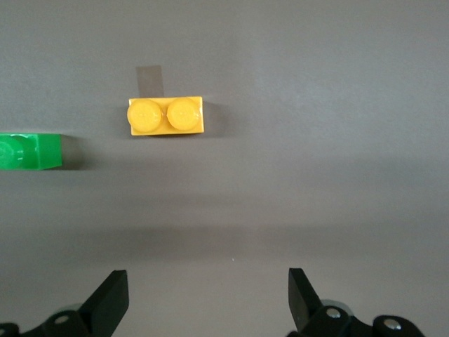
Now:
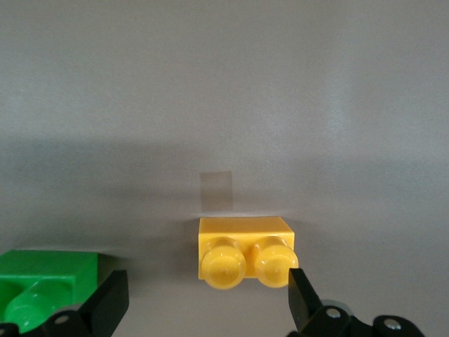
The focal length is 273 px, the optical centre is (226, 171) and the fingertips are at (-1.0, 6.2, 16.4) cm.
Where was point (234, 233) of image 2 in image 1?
[156, 98]
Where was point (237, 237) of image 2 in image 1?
[157, 100]
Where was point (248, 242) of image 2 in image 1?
[166, 103]
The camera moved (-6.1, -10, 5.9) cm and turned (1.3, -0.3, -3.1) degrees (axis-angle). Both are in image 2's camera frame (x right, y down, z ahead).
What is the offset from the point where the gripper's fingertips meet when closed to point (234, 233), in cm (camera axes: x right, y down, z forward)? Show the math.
In image 1: (156, 98)
Lens distortion: small
Corrected for the turn = (156, 98) rotated by (-1.3, 0.3, 3.1) degrees = (162, 101)
Shift in y = 101 - 233 = -132 px
Pixels from centre = 101 - 171 = -70 px
Depth = (focal length * move down - pixels from centre * move ahead) / shift = (273 * (-10) - (-70) * 5.9) / (-132) = (-2730 - (-413)) / (-132) = -2317 / (-132) = 17.6 cm
Right of the camera = (x - centre x) * depth / focal length = (234 - 226) * 17.6 / 273 = 0.5 cm
Down from the camera = (y - centre y) * depth / focal length = (233 - 171) * 17.6 / 273 = 4.0 cm
From the fingertips = (right, down, depth) - fingertips = (0.5, 4.0, 17.6) - (-1.0, 6.2, 16.4) = (1.5, -2.2, 1.2) cm
Between the fingers? no
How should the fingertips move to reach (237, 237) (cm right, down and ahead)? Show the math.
In image 1: (157, 100)
Lens distortion: small
Corrected for the turn = (157, 100) rotated by (-1.3, 0.3, 3.1) degrees = (163, 103)
Shift in y = 103 - 237 = -134 px
Pixels from centre = 103 - 171 = -68 px
Depth = (focal length * move down - pixels from centre * move ahead) / shift = (273 * (-10) - (-68) * 5.9) / (-134) = (-2730 - (-401.2)) / (-134) = -2328.8 / (-134) = 17.4 cm
Right of the camera = (x - centre x) * depth / focal length = (237 - 226) * 17.4 / 273 = 0.7 cm
Down from the camera = (y - centre y) * depth / focal length = (237 - 171) * 17.4 / 273 = 4.2 cm
From the fingertips = (right, down, depth) - fingertips = (0.7, 4.2, 17.4) - (-1.0, 6.2, 16.4) = (1.7, -2.0, 1.0) cm
Between the fingers? no
